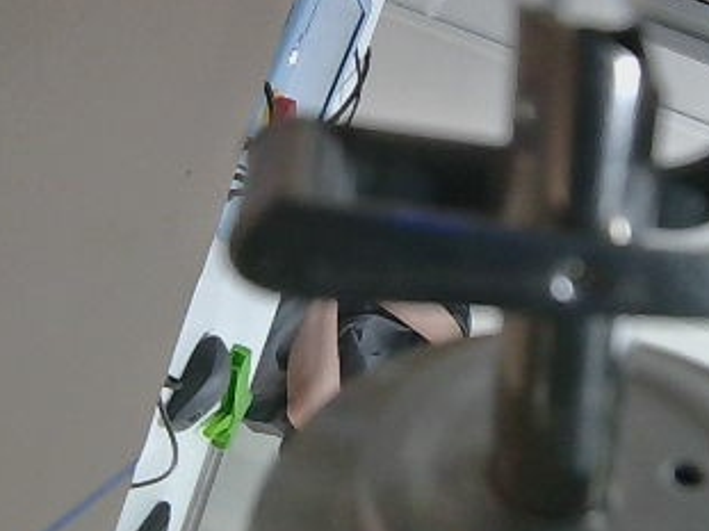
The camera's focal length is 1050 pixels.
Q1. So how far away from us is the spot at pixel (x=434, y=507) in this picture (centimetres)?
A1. 15.3 cm

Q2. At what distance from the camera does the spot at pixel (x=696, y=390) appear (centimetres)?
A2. 16.6 cm

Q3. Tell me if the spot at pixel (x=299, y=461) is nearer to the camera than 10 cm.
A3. No

